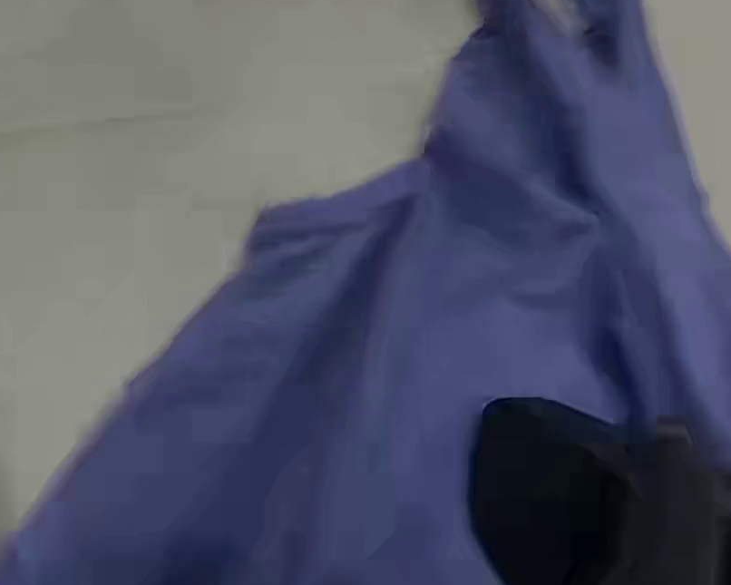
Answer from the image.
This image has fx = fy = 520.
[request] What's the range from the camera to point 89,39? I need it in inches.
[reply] About 5.5 inches from the camera.
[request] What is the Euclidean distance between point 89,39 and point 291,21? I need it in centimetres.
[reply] I'd say 7.6 centimetres.
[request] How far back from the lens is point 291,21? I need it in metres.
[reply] Estimated at 0.173 metres.
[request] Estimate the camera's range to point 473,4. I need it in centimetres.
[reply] Its depth is about 22.0 centimetres.
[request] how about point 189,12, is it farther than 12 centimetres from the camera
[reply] yep
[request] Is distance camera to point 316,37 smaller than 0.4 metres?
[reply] yep
